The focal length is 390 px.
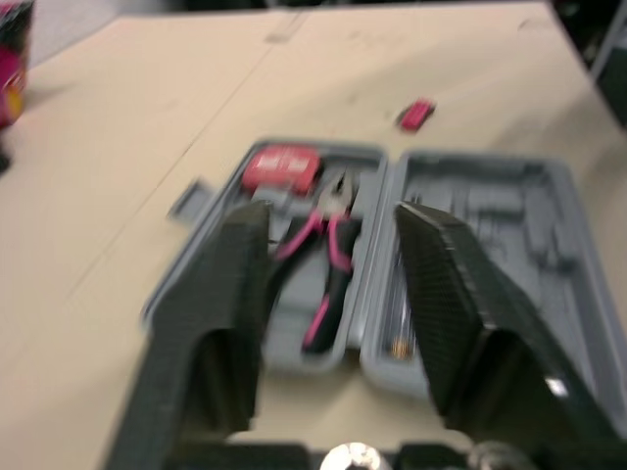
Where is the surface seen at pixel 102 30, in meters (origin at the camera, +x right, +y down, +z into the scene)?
(-0.421, -0.407, 0.754)

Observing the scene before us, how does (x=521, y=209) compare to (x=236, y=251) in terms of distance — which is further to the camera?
(x=521, y=209)

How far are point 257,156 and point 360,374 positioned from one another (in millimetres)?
198

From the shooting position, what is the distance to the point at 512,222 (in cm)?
25.8

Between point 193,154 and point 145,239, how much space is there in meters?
0.114

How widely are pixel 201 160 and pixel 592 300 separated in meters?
0.335

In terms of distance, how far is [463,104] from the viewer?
0.403m

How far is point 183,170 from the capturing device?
1.220ft

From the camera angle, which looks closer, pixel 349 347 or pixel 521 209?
pixel 349 347

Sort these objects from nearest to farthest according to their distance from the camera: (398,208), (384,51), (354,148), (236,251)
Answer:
(236,251) < (398,208) < (354,148) < (384,51)

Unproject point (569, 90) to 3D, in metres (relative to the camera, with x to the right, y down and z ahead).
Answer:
(0.282, -0.159, 0.417)

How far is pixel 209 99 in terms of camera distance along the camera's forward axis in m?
0.475

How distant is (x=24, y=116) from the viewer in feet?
1.700

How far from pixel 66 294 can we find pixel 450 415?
30.1 centimetres

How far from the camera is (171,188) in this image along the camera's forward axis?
1.170ft

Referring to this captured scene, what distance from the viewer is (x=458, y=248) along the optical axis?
0.070 metres

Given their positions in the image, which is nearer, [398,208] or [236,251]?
[236,251]

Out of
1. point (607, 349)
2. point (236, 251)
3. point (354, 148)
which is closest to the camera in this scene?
point (236, 251)

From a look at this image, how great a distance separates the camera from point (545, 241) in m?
0.239

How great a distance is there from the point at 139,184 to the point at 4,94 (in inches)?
9.51

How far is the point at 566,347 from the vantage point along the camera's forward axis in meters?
0.188

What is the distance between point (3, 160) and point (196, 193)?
0.236 meters

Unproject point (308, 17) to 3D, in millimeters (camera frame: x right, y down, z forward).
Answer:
(-10, -379, 661)
